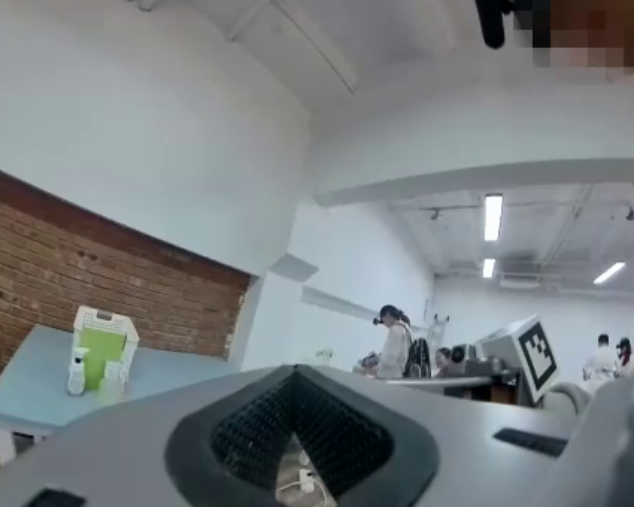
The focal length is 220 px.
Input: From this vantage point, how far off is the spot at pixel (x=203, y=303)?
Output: 1.41 metres.
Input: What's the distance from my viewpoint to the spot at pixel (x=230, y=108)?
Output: 1.39 metres.
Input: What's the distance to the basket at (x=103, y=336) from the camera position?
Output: 0.55 metres.
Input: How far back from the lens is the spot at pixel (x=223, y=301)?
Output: 1.53 metres.
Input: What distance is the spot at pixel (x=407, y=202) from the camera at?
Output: 3.19 metres.
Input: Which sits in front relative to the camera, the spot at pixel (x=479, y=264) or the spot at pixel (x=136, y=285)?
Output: The spot at pixel (x=136, y=285).
